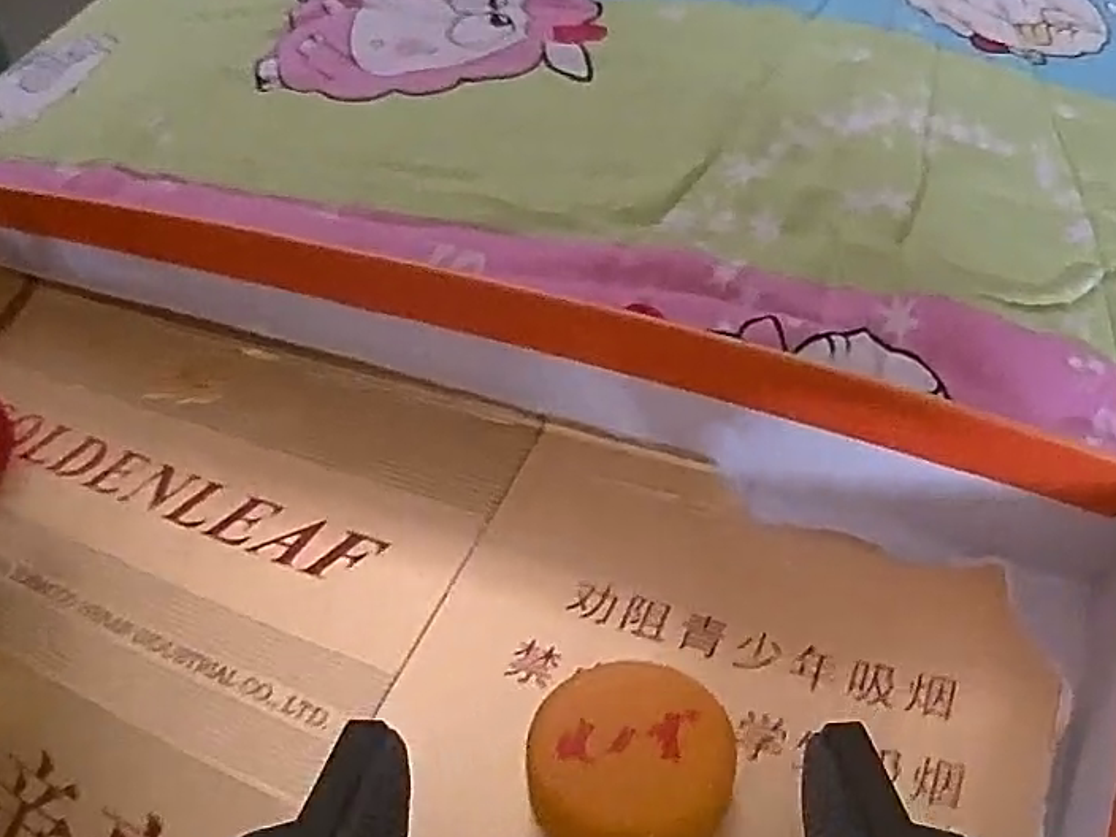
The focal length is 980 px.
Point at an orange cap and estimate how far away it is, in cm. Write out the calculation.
Position in the image: (626, 747)
Edge pixels: (527, 770), (734, 770)
Apparent size = 734 - 527 = 207 px
True size: about 2.9 cm
Distance = focal length * true size / apparent size = 980 * 2.9 / 207 = 13.7 cm
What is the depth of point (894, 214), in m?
0.23
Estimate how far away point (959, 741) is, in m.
0.14
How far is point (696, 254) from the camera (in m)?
0.22
